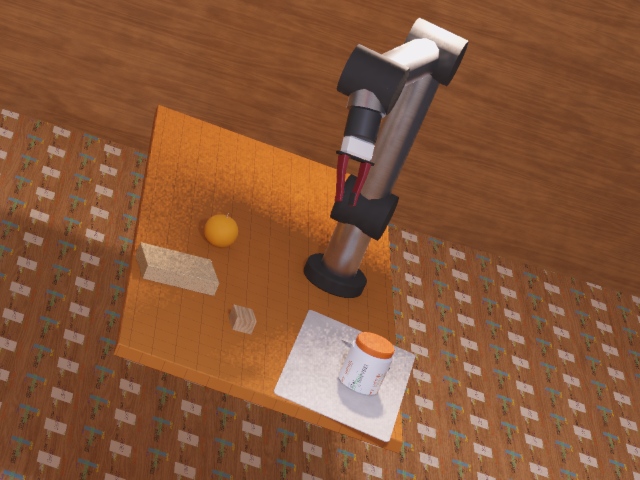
The box at (177, 269) closer than 2.3 m to the lens?
Answer: no
The spot at pixel (51, 76) vs the spot at pixel (337, 270): how much deeper into the scene is the first? (Unit: m) Digits only.
Answer: 2.08
What's the camera's distance to the block at (242, 319)? (Unit: m) Digits only.
Answer: 5.09
Guess how far the spot at pixel (351, 120) is from the lens. (Unit: m) Digits only.
Answer: 5.10
What's the range from the camera to the jar at (366, 364)? (Unit: m) Digits only.
Answer: 5.02
Depth reading at the spot at pixel (329, 263)? (Unit: m) Digits only.
Answer: 5.46
The jar at (366, 364) and the block at (242, 319): distance? (Unit: m) Digits only.
Answer: 0.28
How much distance separates the camera from the spot at pixel (478, 159)? (Unit: m) Digits only.
Answer: 7.88
